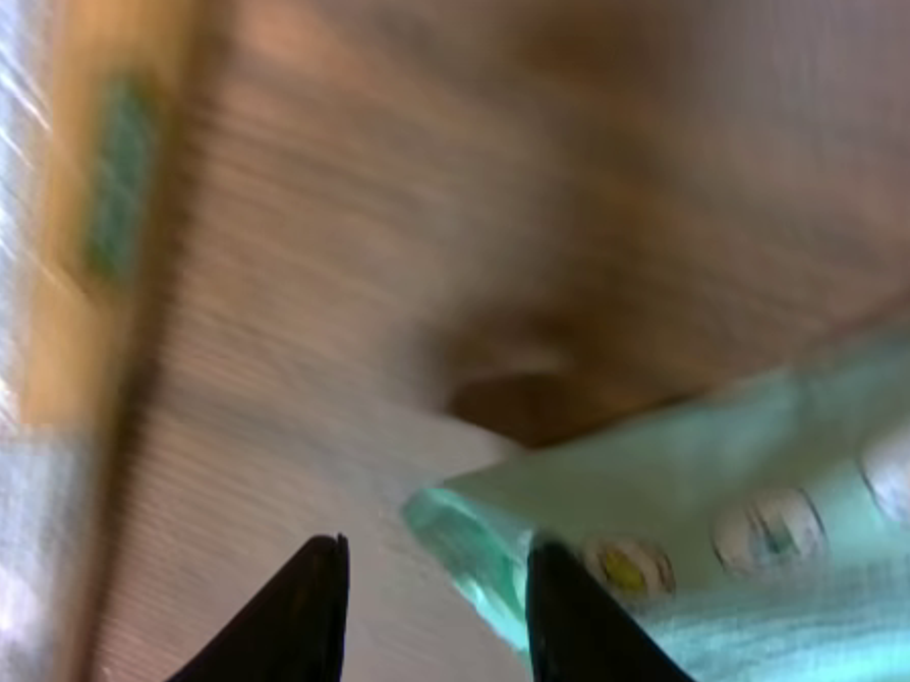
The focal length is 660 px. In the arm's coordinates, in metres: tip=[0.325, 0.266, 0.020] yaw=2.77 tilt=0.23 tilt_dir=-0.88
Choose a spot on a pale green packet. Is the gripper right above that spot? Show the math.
Pale green packet: pixel (831, 524)
Spot straight below the gripper: (461, 497)
Error right in the picture ≈ 0.058 m
Error up in the picture ≈ 0.003 m
Picture right, in the arm's axes = (cos(yaw), sin(yaw)) = (cos(2.77), sin(2.77)) = (-0.932, 0.363)
Picture up, in the arm's axes = (-sin(yaw), cos(yaw)) = (-0.363, -0.932)
Move = error right * picture right + error up * picture up = 0.058 * (-0.932, 0.363) + 0.003 * (-0.363, -0.932) = (-0.055, 0.018) m
New position = tip + move = (0.325, 0.266) + (-0.055, 0.018) = (0.270, 0.284) m
Length of the move = sqrt((-0.055)^2 + 0.018^2) = 0.058 m
Lined up (within 0.02 m)? 0.058 >= 0.02, so no
